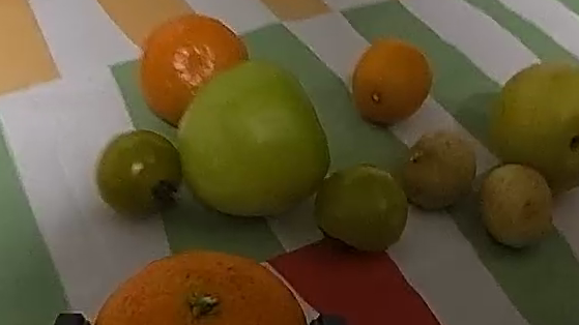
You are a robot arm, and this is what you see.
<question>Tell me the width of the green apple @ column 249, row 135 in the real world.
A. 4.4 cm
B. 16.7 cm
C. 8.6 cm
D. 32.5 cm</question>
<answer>A. 4.4 cm</answer>
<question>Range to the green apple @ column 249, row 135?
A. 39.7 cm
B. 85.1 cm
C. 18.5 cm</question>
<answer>C. 18.5 cm</answer>
